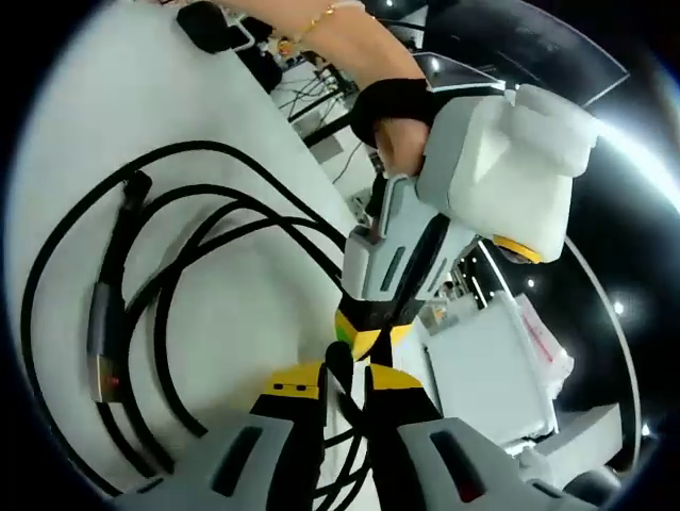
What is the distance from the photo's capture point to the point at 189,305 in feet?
0.239

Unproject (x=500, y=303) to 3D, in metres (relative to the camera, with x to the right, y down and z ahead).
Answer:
(0.431, 0.132, 0.485)

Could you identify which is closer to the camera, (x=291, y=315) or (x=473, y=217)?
(x=473, y=217)

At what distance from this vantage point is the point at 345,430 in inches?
4.61

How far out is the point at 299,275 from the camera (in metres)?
0.159

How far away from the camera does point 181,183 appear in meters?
0.087

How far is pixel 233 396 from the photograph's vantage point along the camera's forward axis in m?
0.070

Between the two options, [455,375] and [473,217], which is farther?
[455,375]

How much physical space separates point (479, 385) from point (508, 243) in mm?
540

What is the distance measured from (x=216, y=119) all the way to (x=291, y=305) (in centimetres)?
14.5

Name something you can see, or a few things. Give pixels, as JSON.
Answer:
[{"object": "cable", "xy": [160, 277]}]

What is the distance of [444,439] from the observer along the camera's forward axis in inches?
1.70

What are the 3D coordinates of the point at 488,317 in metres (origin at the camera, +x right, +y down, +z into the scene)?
(0.397, 0.168, 0.490)

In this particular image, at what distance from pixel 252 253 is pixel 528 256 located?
0.138 m

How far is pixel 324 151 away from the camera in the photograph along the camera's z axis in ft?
5.647

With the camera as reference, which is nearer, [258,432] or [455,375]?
[258,432]

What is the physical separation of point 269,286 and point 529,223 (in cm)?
13.0

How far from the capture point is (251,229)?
0.124 meters
